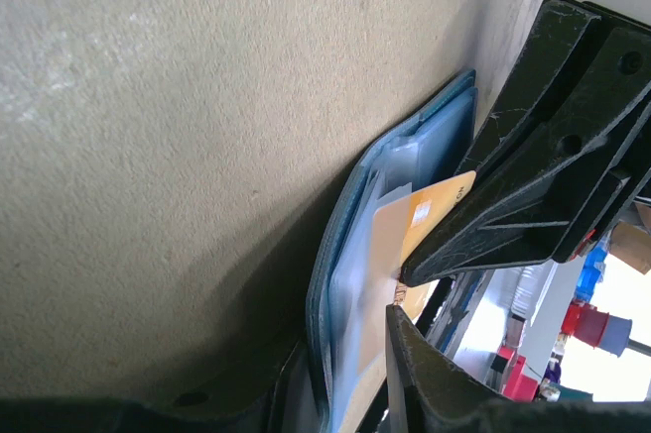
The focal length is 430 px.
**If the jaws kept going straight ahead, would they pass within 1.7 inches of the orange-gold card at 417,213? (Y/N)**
Y.

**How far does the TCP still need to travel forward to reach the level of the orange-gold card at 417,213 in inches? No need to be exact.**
1 inch.

